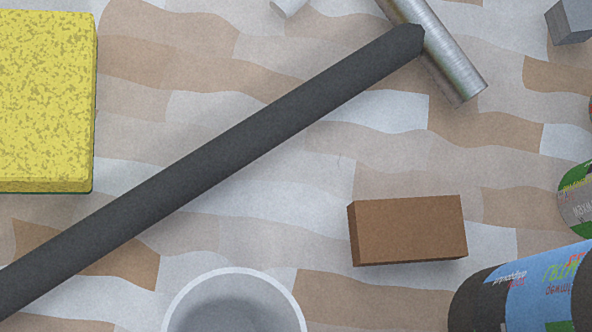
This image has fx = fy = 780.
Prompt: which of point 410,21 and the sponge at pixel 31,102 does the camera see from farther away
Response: point 410,21

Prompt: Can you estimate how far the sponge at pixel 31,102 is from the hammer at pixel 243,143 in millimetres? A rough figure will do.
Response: about 123 mm

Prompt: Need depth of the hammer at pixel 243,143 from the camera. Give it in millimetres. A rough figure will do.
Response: about 467 mm

